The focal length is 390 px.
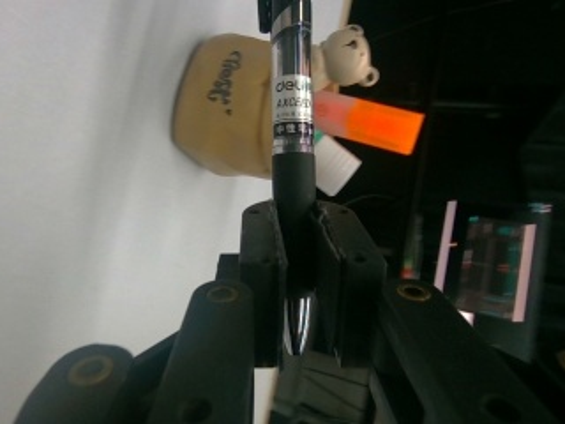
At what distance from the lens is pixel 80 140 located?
0.526 feet

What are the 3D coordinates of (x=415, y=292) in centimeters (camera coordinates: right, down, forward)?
(2.2, 1.3, 6.5)

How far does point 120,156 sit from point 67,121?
33 millimetres

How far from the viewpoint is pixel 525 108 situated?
1891mm

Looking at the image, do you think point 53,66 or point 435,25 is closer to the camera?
point 53,66

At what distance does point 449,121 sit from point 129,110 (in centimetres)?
217.8

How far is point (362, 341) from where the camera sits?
0.227 ft

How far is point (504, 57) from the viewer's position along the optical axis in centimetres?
163.8

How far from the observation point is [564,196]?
2.403m

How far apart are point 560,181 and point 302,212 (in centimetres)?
285.9

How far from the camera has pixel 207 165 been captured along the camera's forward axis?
228 mm

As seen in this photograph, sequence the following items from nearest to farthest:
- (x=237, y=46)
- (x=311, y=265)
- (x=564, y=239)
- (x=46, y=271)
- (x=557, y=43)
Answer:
(x=311, y=265), (x=46, y=271), (x=237, y=46), (x=557, y=43), (x=564, y=239)

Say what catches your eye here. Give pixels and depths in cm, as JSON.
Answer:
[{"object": "pen", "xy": [292, 133], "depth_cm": 9.0}]

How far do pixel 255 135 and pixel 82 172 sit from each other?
84 mm

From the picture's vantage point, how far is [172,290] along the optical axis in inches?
9.45

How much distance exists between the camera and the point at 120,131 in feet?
0.595

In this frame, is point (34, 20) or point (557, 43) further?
point (557, 43)

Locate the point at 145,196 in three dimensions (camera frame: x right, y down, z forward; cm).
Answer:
(-7.4, -0.8, 20.4)
